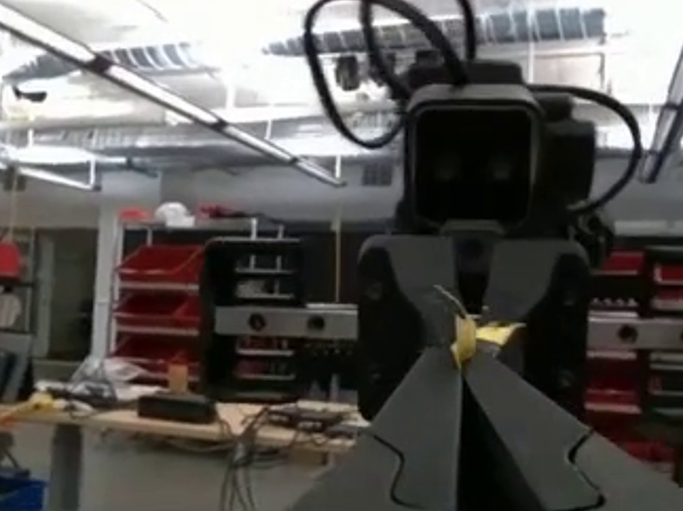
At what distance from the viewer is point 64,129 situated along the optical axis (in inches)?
201.90

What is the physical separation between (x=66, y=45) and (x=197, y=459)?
260.7 centimetres

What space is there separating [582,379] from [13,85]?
519.9 cm

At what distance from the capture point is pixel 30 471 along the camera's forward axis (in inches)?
139.22

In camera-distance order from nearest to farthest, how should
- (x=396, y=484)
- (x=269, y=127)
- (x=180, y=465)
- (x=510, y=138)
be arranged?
(x=396, y=484) < (x=510, y=138) < (x=180, y=465) < (x=269, y=127)

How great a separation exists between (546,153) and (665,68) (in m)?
4.177

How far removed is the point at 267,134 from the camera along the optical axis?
5143 mm

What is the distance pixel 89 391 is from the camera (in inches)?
101.66

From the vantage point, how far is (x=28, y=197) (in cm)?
543.0

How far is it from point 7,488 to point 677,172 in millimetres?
4395

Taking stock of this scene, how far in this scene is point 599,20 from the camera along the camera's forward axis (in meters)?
3.471

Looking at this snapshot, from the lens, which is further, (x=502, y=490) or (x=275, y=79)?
(x=275, y=79)

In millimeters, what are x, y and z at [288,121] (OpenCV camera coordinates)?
(-372, -971, 5020)

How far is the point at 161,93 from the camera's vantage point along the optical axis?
4549 millimetres

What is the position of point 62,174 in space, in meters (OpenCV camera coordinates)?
(-2.111, -0.618, 5.394)

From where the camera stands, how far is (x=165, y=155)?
5386mm

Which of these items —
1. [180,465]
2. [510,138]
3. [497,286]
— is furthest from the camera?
[180,465]

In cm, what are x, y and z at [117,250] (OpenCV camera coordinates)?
(-169.7, -3.9, 537.3)

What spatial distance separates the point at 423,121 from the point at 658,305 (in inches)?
3.91

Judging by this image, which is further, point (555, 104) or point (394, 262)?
point (555, 104)

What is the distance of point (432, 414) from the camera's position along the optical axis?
7.9 centimetres

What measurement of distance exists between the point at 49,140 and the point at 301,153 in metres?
1.876

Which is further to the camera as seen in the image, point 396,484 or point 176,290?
point 176,290
